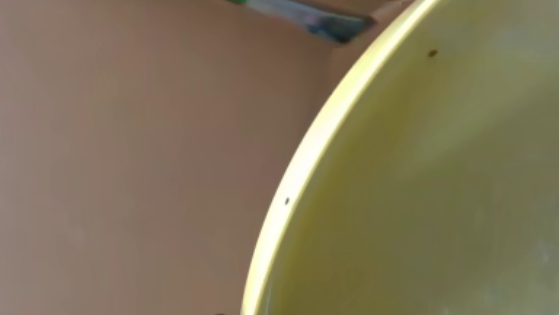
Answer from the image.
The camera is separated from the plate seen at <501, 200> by 13 cm.
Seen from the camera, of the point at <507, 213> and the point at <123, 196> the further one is the point at <123, 196>.
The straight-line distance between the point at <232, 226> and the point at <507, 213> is 61 cm.
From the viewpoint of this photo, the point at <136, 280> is 64 cm away.
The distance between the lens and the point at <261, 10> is 83 cm.
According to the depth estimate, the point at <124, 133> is 67 cm from the camera.
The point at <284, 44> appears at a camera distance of 84 cm.
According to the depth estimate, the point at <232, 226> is 72 cm from the camera.
